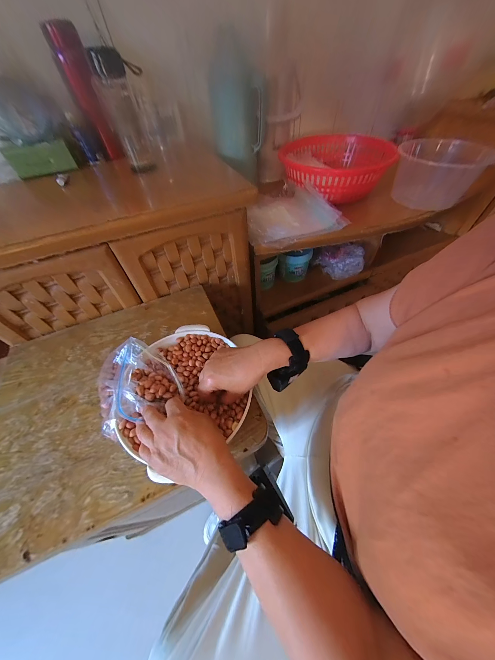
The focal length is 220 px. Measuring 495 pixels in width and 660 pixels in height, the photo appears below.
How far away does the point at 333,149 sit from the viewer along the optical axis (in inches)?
33.95

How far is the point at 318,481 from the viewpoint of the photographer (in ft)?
1.08

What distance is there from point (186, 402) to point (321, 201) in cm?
66.2

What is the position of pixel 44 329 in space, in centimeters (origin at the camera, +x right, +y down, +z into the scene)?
(-46.3, -0.3, 50.8)

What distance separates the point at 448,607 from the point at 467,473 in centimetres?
7.8

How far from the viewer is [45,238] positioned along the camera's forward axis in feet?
1.24

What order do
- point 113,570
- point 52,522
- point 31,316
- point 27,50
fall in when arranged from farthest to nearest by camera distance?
point 113,570 → point 27,50 → point 31,316 → point 52,522

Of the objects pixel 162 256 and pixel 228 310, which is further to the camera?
pixel 228 310

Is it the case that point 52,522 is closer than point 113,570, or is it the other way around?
point 52,522

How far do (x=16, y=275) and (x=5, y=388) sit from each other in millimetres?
220

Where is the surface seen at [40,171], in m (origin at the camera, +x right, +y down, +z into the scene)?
(-0.538, -0.415, 0.567)

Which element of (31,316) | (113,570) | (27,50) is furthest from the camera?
(113,570)

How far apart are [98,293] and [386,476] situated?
0.59 meters

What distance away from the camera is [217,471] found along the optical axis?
0.844 ft

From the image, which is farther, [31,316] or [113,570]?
[113,570]

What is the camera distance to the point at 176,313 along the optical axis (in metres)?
0.52

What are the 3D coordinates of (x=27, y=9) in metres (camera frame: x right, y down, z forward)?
(-0.542, -0.791, 0.529)

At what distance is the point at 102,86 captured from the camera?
0.46 m

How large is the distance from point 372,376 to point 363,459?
3.31 inches

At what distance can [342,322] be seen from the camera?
34.6 cm

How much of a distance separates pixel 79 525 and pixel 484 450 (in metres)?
0.45

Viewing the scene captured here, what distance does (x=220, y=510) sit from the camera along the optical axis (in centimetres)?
24.0

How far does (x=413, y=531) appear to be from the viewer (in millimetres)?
163
